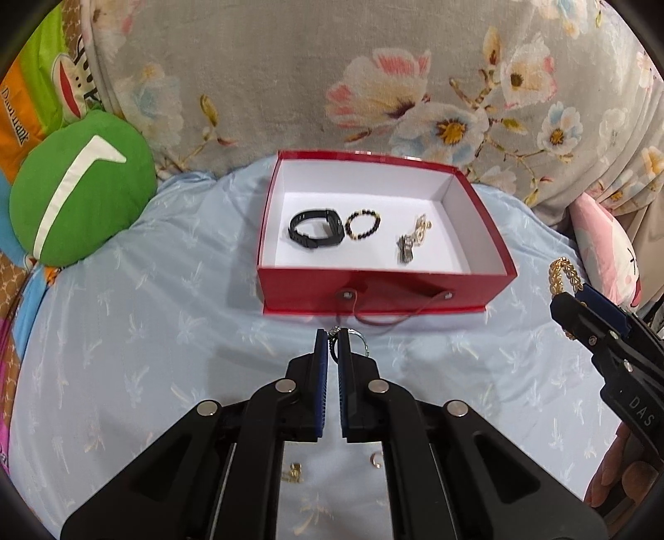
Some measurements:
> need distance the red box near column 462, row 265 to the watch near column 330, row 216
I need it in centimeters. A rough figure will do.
The distance separating the red box near column 462, row 265 and the watch near column 330, row 216 is roughly 23 cm.
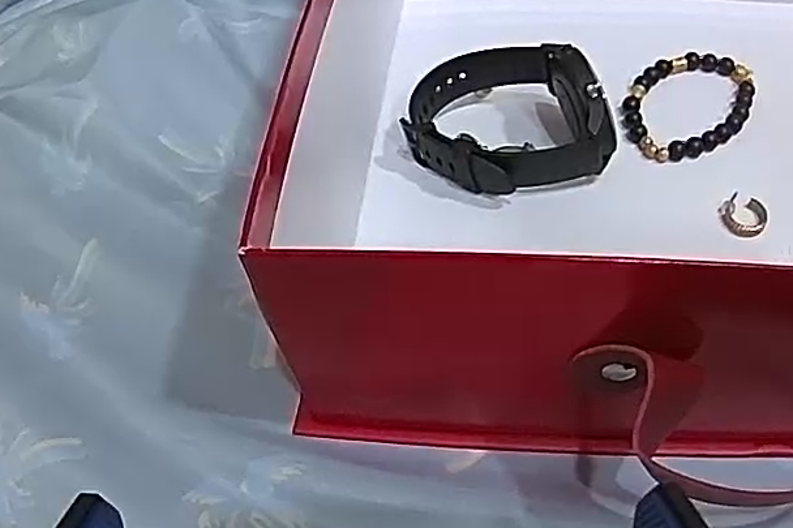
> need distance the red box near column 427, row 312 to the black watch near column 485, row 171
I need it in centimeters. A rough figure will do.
The distance separating the red box near column 427, row 312 and the black watch near column 485, row 171 is roughly 11 cm.
